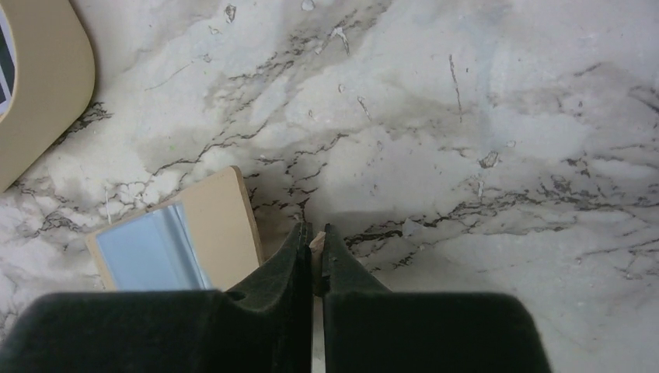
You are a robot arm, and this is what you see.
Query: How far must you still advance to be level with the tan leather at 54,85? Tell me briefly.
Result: Still 7.3 centimetres.
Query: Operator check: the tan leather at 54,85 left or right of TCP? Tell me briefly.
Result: The tan leather at 54,85? left.
